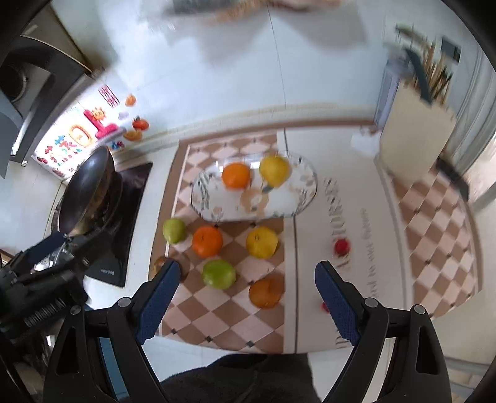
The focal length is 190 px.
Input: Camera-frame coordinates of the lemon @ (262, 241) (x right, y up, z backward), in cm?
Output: [2.6, -5.1, -31.9]
